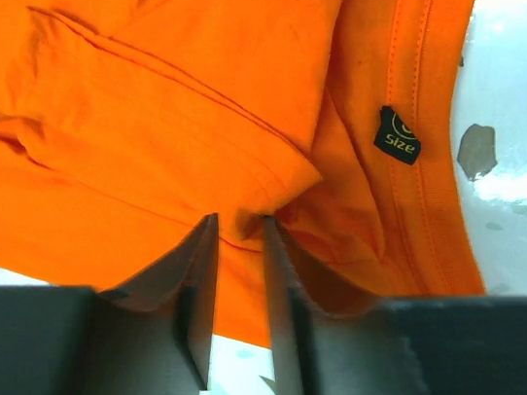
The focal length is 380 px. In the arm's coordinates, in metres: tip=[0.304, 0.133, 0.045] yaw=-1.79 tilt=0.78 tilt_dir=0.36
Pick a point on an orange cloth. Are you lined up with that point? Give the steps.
Orange cloth: at (123, 89)
Where the gripper would land if lowered vertically: (252, 215)
Offset right in the picture ≈ -0.072 m
Offset up in the picture ≈ 0.050 m
Picture right, in the arm's axes = (cos(yaw), sin(yaw)) = (cos(-1.79), sin(-1.79)) = (-0.217, -0.976)
Picture up, in the arm's axes = (-sin(yaw), cos(yaw)) = (0.976, -0.217)
Move = offset right * picture right + offset up * picture up = -0.072 * (-0.217, -0.976) + 0.050 * (0.976, -0.217) = (0.064, 0.059) m
New position = tip + move = (0.304, 0.133) + (0.064, 0.059) = (0.368, 0.192) m
Length of the move = sqrt(0.064^2 + 0.059^2) = 0.087 m
Lined up (within 0.02 m)? 0.087 >= 0.02, so no
